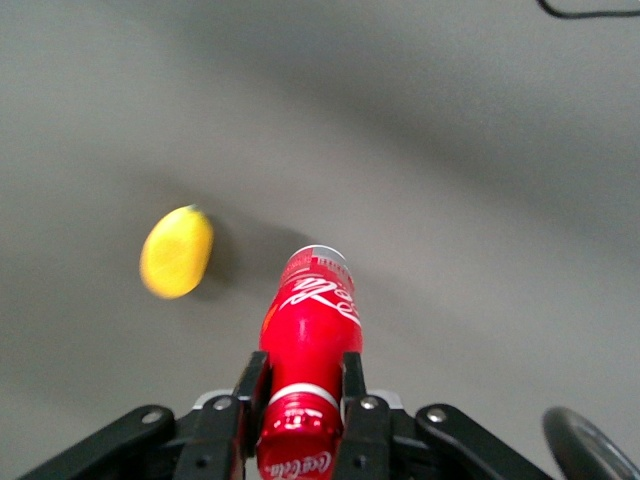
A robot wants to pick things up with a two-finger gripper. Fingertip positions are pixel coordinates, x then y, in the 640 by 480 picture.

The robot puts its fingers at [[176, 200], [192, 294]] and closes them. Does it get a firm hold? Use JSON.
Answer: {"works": true}

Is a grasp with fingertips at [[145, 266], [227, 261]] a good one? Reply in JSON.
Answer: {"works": true}

